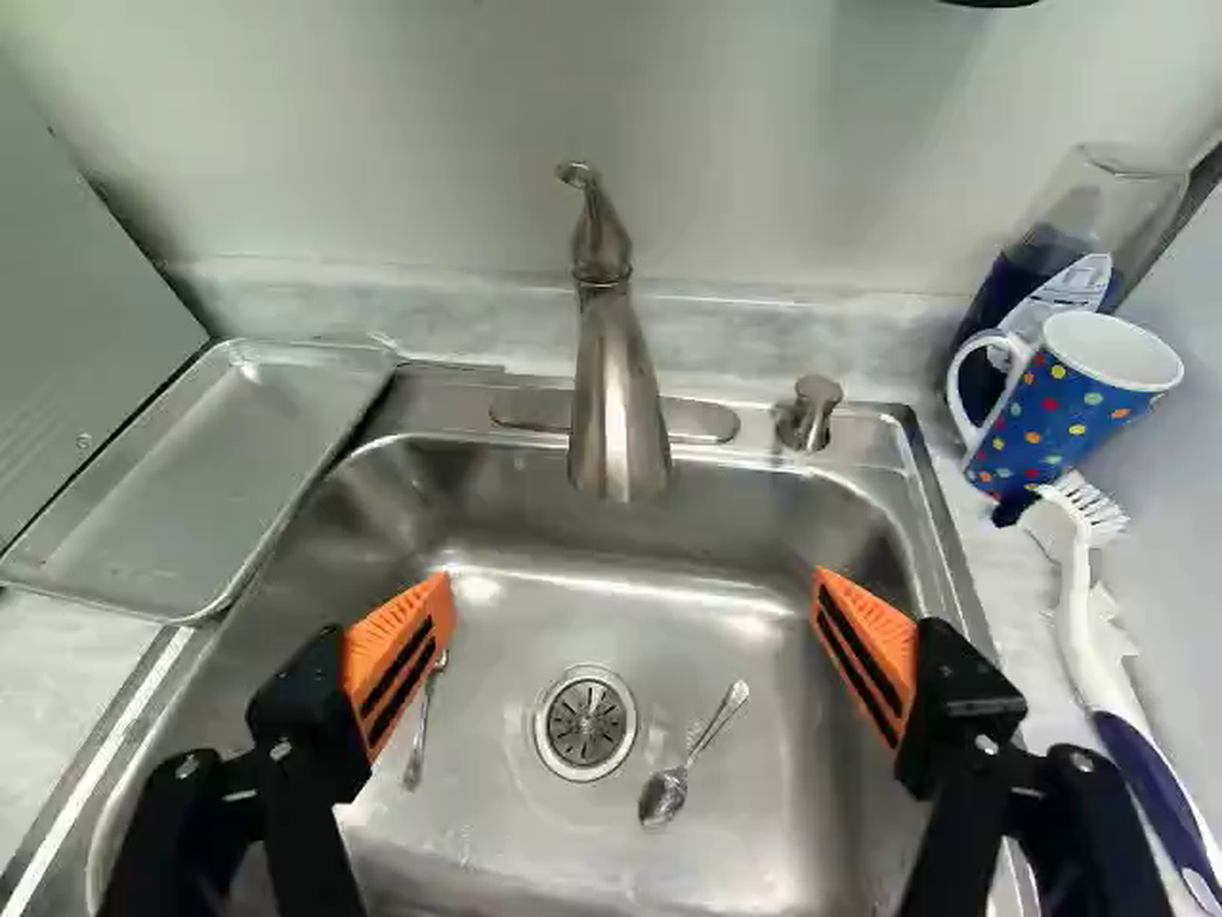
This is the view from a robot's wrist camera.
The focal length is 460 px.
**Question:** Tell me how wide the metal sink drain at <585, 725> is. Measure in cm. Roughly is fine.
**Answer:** 11

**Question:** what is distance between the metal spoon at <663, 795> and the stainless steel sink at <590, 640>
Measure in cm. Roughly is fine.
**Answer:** 17

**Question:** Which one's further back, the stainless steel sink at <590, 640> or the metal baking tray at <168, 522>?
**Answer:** stainless steel sink

